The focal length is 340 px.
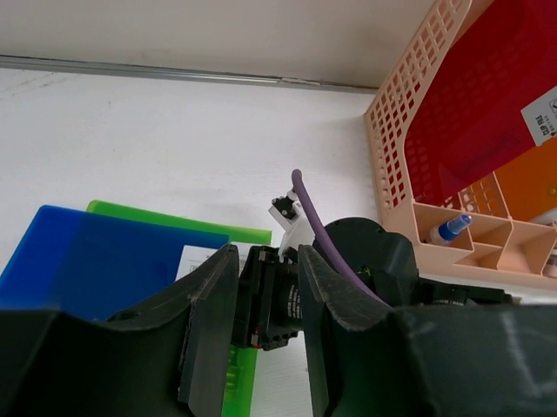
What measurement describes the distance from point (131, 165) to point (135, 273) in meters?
0.17

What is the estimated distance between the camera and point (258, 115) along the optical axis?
0.59 m

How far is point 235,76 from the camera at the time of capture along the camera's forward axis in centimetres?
63.4

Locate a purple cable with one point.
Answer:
(317,226)

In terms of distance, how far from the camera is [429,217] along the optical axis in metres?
0.47

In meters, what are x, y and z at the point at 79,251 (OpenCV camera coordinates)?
(-0.242, 0.046, 0.405)

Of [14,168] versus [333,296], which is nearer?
[333,296]

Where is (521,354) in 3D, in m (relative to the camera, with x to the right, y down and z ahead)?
(0.022, 0.013, 0.031)

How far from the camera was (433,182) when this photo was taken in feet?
1.56

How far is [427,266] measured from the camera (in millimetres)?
486

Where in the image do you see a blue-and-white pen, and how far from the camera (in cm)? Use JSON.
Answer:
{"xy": [452, 230], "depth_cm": 42.2}

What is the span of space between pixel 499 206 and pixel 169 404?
569 mm

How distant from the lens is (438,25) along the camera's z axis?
17.95 inches

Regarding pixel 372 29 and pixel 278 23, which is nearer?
pixel 278 23

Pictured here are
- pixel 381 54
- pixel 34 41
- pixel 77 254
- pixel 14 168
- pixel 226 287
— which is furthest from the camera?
pixel 381 54

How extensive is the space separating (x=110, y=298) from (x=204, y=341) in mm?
356

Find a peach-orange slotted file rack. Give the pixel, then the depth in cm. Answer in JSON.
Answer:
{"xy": [409, 95], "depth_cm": 51.2}

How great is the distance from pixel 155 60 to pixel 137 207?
0.974ft

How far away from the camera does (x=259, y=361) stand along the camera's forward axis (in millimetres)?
397

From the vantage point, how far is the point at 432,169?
48.1 centimetres
